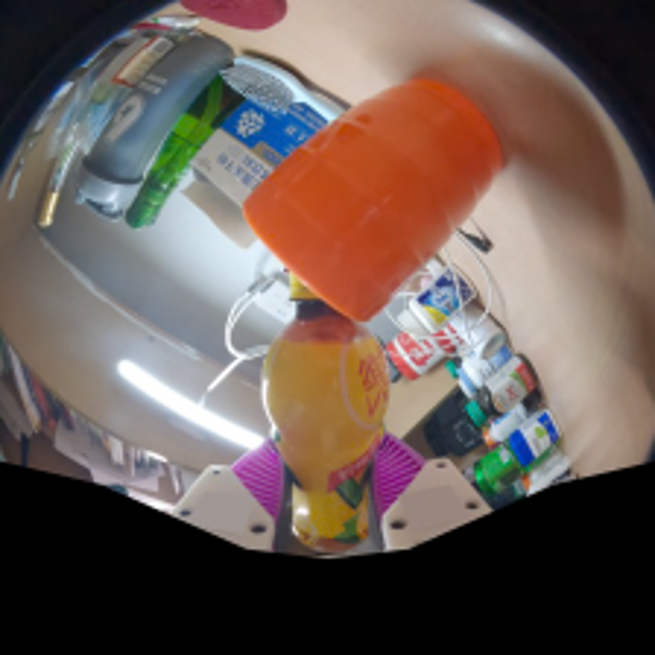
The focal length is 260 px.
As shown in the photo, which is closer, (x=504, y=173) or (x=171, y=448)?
(x=504, y=173)

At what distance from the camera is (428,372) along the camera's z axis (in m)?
0.53

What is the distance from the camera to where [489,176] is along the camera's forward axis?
0.07 meters

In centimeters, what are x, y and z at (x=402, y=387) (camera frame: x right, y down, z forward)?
(16.8, 14.2, 56.2)

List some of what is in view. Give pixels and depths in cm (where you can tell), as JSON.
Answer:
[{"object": "big orange cup", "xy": [375, 194], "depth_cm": 7.1}, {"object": "see-through bottle", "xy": [323, 440]}, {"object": "shiny pale table", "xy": [133, 337], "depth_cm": 37.2}, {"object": "white cord", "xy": [229, 328]}]

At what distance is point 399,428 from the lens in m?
0.51

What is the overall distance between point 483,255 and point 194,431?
439 millimetres

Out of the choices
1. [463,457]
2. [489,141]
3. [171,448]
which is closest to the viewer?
[489,141]

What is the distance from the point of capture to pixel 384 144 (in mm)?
65

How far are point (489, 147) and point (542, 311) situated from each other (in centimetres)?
14.6

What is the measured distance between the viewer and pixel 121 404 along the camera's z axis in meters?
0.27

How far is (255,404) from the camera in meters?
0.53

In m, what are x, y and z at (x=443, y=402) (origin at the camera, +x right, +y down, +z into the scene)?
(0.236, 0.157, 0.476)

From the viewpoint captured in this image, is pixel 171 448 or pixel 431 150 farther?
pixel 171 448

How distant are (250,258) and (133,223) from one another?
29.4cm

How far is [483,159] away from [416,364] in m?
0.44

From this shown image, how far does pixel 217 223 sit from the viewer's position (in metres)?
0.24

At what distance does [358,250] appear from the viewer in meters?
0.07
